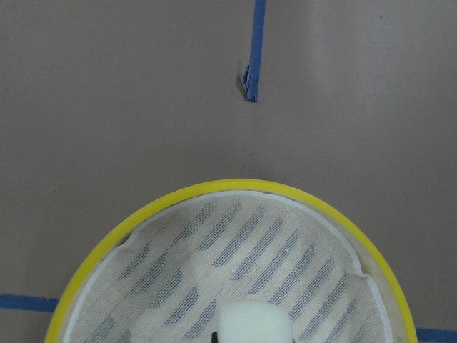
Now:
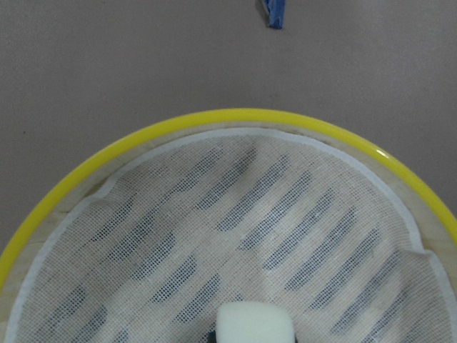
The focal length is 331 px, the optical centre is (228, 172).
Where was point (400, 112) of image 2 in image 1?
[347, 164]
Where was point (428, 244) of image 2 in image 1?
[366, 269]
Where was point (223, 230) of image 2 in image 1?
[218, 266]
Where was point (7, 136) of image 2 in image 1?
[40, 195]
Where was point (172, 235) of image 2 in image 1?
[181, 270]
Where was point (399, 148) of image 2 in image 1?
[347, 192]
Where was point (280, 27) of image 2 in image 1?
[256, 101]
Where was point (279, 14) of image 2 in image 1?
[254, 91]
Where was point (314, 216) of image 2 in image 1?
[285, 251]
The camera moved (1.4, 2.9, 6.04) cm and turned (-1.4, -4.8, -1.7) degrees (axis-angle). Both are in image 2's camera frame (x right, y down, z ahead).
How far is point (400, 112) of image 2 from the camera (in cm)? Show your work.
Match in image 1: (347, 164)
Lens distortion: small
With the camera's turn undone = (347, 164) rotated by (1.4, 4.8, 1.7) degrees = (380, 160)
Shift in y = 160 - 112 = 48 px
Pixels from centre = 160 - 172 = -12 px
Depth = (focal length * move down - pixels from centre * move ahead) / shift = (331 * 2.9 - (-12) * 6.04) / 48 = (959.9 - (-72.48)) / 48 = 1032.38 / 48 = 21.5 cm
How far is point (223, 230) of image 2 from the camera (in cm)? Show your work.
Match in image 1: (218, 266)
Lens distortion: small
With the camera's turn undone = (218, 266) rotated by (1.4, 4.8, 1.7) degrees = (243, 257)
Shift in y = 257 - 230 = 27 px
Pixels from centre = 257 - 172 = 85 px
Depth = (focal length * move down - pixels from centre * move ahead) / shift = (331 * 2.9 - 85 * 6.04) / 27 = (959.9 - 513.4) / 27 = 446.5 / 27 = 16.5 cm
